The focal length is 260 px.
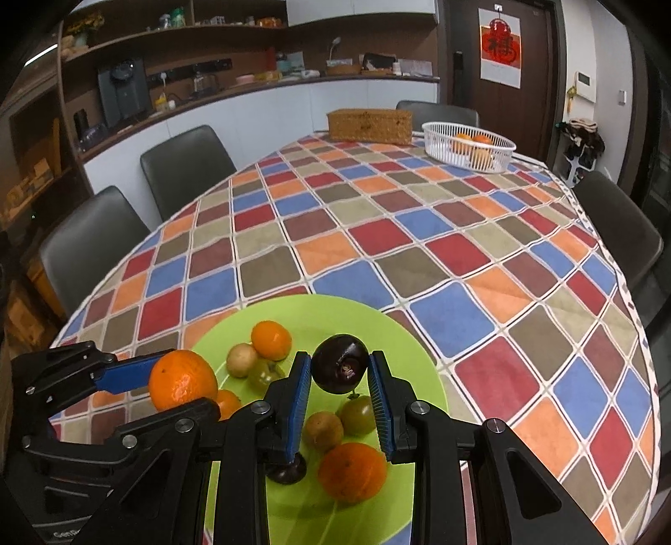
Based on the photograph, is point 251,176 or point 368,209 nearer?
point 368,209

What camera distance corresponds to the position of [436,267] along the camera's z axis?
28.3cm

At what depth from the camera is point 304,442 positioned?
16.0cm

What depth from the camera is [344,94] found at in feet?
4.631

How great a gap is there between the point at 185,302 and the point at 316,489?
249mm

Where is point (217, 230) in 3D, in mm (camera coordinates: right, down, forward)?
(-202, -97, 385)

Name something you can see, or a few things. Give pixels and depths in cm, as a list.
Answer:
- dark plum [341, 369]: 11.1 cm
- green plate [415, 348]: 19.2 cm

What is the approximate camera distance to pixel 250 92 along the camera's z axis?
1025 millimetres

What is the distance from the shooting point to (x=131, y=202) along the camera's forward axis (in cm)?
68.6

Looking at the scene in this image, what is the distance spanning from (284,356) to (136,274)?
32.5cm

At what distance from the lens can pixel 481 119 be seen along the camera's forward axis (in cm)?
150.1

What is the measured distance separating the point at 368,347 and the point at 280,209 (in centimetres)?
29.7

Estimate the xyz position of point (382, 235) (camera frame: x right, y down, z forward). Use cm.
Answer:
(5.6, -7.0, 33.3)

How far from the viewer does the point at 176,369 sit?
104 mm

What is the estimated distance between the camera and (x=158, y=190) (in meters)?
0.723

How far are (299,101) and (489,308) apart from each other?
178.0 centimetres

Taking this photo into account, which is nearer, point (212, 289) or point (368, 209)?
point (212, 289)

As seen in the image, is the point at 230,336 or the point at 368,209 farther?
the point at 368,209
